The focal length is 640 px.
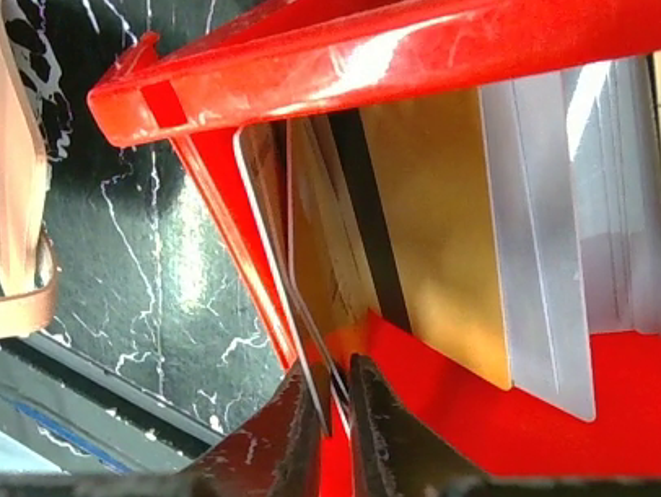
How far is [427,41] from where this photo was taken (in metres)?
0.07

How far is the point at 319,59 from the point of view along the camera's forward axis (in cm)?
7.9

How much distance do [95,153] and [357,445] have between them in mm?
188

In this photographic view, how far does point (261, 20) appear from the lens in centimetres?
10.8

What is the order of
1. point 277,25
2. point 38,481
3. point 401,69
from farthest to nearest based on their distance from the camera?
point 277,25 > point 401,69 > point 38,481

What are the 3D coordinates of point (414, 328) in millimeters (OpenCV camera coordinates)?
(24, 23, 181)

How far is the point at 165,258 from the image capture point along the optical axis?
259mm

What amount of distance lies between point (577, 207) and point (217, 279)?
5.64 inches

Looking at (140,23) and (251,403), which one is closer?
(140,23)

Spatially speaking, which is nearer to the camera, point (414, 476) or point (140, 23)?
point (414, 476)

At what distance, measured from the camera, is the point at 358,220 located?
0.557ft

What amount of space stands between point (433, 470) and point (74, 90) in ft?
0.65

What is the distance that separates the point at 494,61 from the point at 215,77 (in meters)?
0.04

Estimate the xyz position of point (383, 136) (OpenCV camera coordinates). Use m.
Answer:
(0.013, -0.026, 0.152)

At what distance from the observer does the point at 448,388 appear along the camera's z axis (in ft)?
0.56

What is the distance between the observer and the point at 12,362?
15.49 inches

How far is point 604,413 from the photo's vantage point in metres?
0.15

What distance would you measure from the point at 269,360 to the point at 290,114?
0.19 m

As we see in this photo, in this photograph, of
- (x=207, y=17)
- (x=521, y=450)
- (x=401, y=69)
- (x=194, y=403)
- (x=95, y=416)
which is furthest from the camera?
(x=95, y=416)

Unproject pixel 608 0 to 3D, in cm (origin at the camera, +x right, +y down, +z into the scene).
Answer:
(2.7, -2.4, 6.2)

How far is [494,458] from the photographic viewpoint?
154 mm

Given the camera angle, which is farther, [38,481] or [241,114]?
[241,114]

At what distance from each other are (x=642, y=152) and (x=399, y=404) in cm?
8.3
